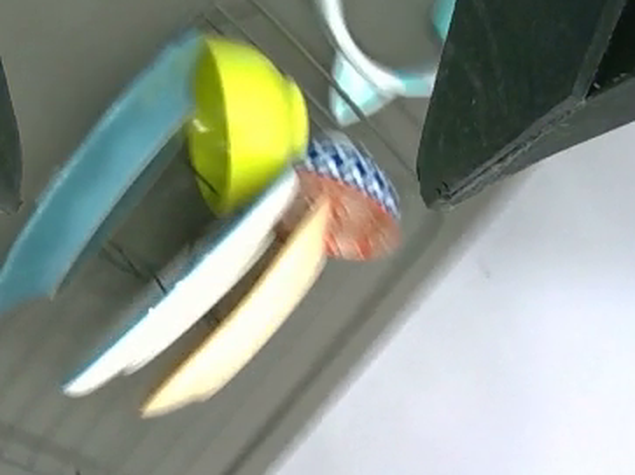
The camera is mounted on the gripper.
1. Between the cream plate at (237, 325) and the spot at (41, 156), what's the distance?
It comes to 0.203 metres.
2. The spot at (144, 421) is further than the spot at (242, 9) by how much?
Around 0.102 metres deeper.
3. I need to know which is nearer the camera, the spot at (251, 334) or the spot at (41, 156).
That would be the spot at (251, 334).
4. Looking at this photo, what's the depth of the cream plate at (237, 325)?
Looks like 0.388 metres.
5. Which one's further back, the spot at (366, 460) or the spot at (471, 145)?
The spot at (366, 460), by depth.
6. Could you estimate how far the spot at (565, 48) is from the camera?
I'd estimate 0.097 metres.
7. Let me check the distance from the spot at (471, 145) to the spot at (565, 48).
Close to 0.032 metres.
